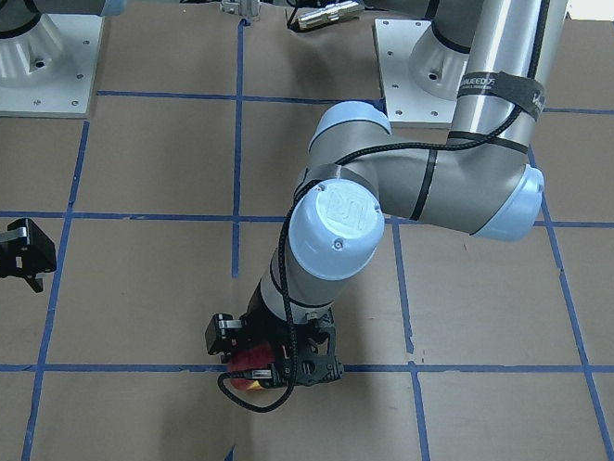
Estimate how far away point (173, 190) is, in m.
0.991
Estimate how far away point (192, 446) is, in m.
0.799
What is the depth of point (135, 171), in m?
1.005
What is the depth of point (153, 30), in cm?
116.1
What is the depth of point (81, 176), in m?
0.995
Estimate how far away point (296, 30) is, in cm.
116.1
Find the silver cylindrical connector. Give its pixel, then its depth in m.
(339, 11), 1.181 m
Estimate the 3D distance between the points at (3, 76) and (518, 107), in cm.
83.2
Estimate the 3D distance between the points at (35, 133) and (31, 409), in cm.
46.3
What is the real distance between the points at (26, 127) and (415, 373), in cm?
71.8
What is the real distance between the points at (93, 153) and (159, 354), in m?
0.367
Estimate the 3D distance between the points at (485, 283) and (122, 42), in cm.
75.0
